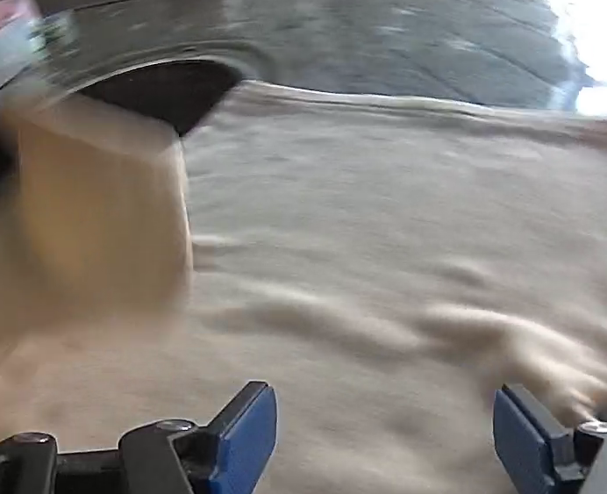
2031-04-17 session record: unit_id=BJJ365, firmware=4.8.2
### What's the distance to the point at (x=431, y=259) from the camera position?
~272 millimeters

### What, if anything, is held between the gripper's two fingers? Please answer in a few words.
Nothing is held

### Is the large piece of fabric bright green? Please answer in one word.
No

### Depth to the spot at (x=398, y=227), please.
~294 millimeters

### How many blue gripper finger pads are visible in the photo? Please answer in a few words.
Two finger pads

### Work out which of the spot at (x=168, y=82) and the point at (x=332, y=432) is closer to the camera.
the point at (x=332, y=432)

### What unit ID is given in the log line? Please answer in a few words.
BJJ365

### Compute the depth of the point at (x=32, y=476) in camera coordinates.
~79 millimeters

